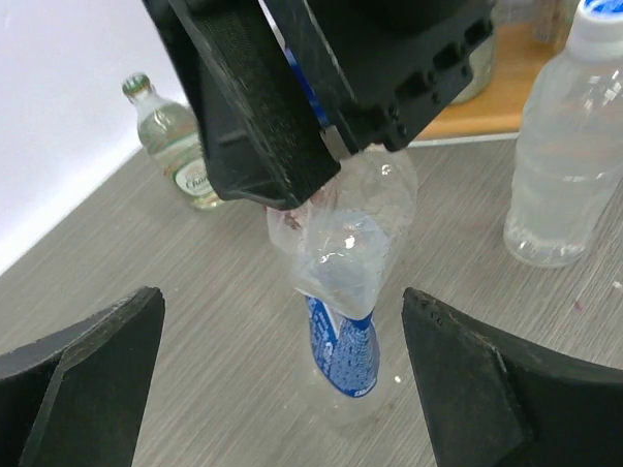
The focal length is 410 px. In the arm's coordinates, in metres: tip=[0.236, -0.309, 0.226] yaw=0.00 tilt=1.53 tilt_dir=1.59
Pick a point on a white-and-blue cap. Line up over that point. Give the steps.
White-and-blue cap: at (596, 33)
Spot straight below the gripper: (333, 373)
Offset right in the image ≈ 0.154 m
Offset up in the image ≈ 0.121 m
Image right, in the arm's axes = (cos(yaw), sin(yaw)) = (cos(0.00), sin(0.00)) = (1.000, 0.000)
Image up, in the arm's axes = (-sin(yaw), cos(yaw)) = (0.000, 1.000)
Move = offset right × image right + offset up × image up = 0.154 × (1.000, 0.000) + 0.121 × (0.000, 1.000) = (0.154, 0.121) m
Goal = tip + move = (0.236, -0.309) + (0.154, 0.121) = (0.390, -0.188) m
Distance to move = √(0.154² + 0.121²) = 0.196 m
Lined up already (within 0.02 m)? 0.196 ≥ 0.02, so no
